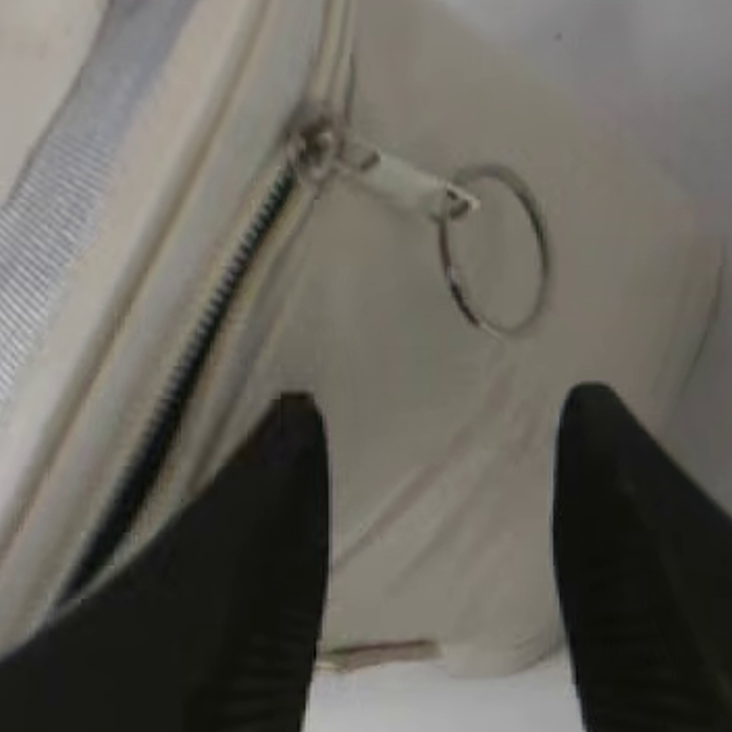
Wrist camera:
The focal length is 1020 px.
- What about the bag near (159,227), within 7.8 centimetres of the jaw tips?
- yes
- What about the zipper track near (171,404), within 1.9 centimetres of the jaw tips?
- no
